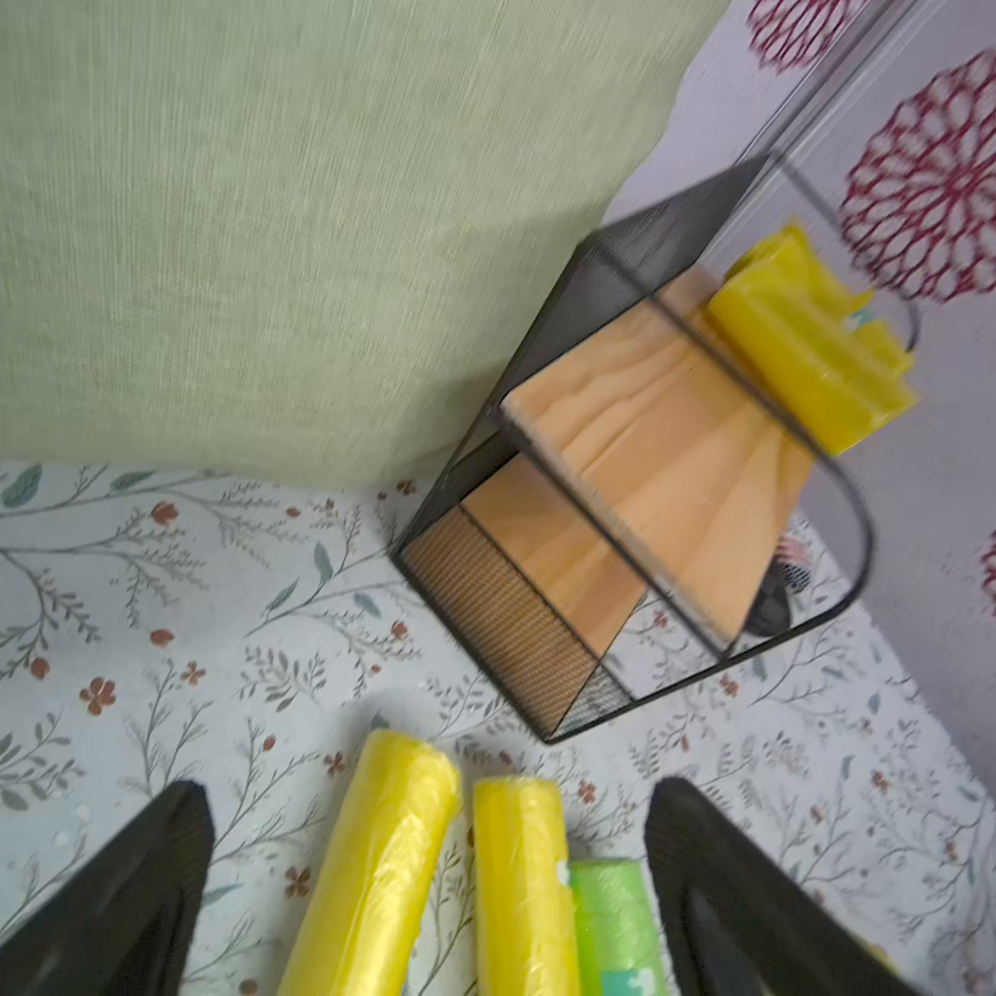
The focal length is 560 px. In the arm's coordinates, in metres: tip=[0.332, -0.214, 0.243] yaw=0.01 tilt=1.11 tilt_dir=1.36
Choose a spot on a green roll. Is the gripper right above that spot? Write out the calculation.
Green roll: at (617, 931)
Going straight down, the gripper lands at: (247, 868)
Error right in the picture ≈ 0.189 m
Error up in the picture ≈ -0.026 m
Picture right, in the arm's axes = (cos(yaw), sin(yaw)) = (cos(0.01), sin(0.01)) = (1.000, 0.010)
Picture up, in the arm's axes = (-sin(yaw), cos(yaw)) = (-0.010, 1.000)
Move = error right * picture right + error up * picture up = 0.189 * (1.000, 0.010) + (-0.026) * (-0.010, 1.000) = (0.189, -0.024) m
Target = tip + move = (0.332, -0.214) + (0.189, -0.024) = (0.521, -0.238) m
Length of the move = sqrt(0.189^2 + (-0.024)^2) = 0.191 m
Lined up (within 0.02 m)? 0.191 >= 0.02, so no
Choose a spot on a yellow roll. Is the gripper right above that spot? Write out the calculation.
Yellow roll: at (401, 803)
Going straight down, the gripper lands at: (247, 868)
Error right in the picture ≈ 0.064 m
Error up in the picture ≈ 0.025 m
Picture right, in the arm's axes = (cos(yaw), sin(yaw)) = (cos(0.01), sin(0.01)) = (1.000, 0.010)
Picture up, in the arm's axes = (-sin(yaw), cos(yaw)) = (-0.010, 1.000)
Move = error right * picture right + error up * picture up = 0.064 * (1.000, 0.010) + 0.025 * (-0.010, 1.000) = (0.064, 0.026) m
Target = tip + move = (0.332, -0.214) + (0.064, 0.026) = (0.396, -0.188) m
Length of the move = sqrt(0.064^2 + 0.026^2) = 0.069 m
Lined up (within 0.02 m)? 0.069 >= 0.02, so no
